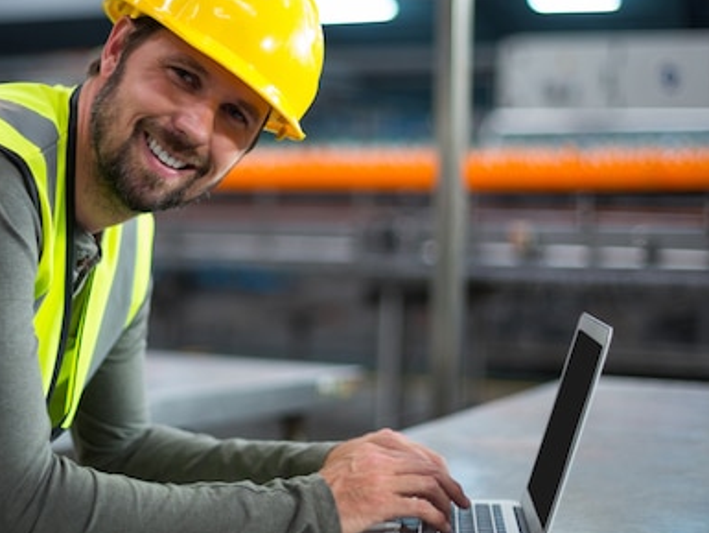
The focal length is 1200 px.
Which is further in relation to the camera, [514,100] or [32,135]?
[514,100]

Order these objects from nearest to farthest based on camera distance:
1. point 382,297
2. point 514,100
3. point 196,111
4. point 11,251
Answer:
point 11,251, point 196,111, point 382,297, point 514,100

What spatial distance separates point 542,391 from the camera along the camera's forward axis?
2548mm

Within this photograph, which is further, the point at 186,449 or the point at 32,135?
the point at 186,449

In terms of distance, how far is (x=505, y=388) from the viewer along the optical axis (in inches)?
309

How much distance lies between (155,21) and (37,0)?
1157 centimetres

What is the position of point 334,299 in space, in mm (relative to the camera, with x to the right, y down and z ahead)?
(-144, 233, 8470)

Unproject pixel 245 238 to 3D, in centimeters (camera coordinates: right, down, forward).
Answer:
(-77, -20, 846)

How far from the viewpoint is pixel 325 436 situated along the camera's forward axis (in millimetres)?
5959

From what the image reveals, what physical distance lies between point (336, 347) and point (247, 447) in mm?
7920

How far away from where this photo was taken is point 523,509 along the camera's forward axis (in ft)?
4.21

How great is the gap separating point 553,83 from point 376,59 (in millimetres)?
7286

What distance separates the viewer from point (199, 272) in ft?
26.8

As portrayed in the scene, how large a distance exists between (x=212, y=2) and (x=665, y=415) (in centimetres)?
127

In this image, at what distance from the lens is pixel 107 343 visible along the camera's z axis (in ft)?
4.89

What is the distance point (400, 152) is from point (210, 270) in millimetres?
1545

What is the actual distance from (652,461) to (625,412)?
531mm

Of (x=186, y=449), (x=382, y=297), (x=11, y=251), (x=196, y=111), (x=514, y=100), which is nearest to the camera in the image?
(x=11, y=251)

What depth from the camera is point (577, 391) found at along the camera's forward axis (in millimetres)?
1190

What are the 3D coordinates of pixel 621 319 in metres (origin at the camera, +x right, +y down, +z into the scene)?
(1.59, 0.32, 7.28)

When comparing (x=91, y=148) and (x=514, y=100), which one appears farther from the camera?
(x=514, y=100)

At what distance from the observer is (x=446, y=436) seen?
1.86m

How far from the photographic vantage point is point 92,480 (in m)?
1.07
